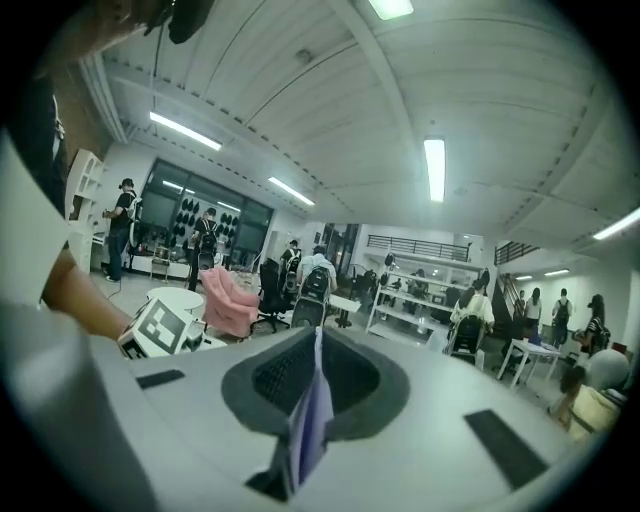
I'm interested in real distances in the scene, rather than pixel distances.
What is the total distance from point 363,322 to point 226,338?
3116 millimetres

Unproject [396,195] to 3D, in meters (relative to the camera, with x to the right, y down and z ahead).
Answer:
(1.466, -1.125, 2.562)

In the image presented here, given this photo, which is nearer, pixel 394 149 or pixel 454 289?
pixel 394 149

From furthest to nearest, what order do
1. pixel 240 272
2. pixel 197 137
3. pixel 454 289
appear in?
pixel 240 272 → pixel 454 289 → pixel 197 137

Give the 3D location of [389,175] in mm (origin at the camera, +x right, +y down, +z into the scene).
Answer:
(1110, -1251, 2089)

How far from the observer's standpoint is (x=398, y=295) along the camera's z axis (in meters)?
2.714

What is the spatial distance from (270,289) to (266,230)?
3064 mm

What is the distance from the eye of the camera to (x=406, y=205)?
9.116ft

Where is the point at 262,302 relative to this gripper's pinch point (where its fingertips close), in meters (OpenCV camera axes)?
(-0.824, 0.649, 2.001)

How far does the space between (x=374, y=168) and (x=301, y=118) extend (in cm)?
125.7

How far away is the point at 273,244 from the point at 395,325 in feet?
12.806

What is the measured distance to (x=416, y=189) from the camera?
217.6cm

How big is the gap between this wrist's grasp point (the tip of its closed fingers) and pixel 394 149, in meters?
2.205

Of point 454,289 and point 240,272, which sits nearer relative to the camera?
point 454,289

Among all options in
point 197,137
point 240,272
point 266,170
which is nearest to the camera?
point 197,137

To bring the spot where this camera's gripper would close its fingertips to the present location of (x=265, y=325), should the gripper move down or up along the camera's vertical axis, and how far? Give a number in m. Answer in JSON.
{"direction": "down", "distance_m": 1.080}

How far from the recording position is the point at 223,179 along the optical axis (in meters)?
3.280

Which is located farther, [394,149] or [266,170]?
[266,170]

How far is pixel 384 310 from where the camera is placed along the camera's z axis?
2.782 meters

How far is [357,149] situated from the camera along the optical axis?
5.779ft

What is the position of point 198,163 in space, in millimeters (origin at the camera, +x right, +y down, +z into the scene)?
(-2844, -2171, 2688)

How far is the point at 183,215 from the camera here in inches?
113.80

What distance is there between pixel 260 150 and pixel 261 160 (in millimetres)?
627

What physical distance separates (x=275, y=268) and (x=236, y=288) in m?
0.611

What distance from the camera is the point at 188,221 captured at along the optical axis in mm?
3012

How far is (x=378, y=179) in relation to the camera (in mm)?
2283

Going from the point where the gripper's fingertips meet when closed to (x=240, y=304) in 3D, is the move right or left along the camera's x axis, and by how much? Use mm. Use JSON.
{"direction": "left", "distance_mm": 1030}
